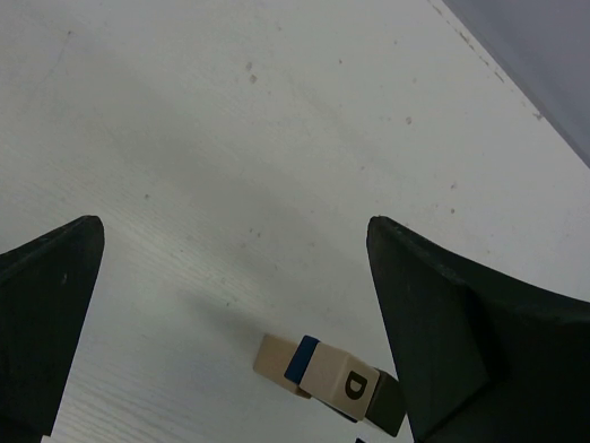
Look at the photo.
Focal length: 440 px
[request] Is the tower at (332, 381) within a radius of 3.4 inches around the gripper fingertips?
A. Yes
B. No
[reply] B.
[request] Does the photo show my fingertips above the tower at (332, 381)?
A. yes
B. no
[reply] A.
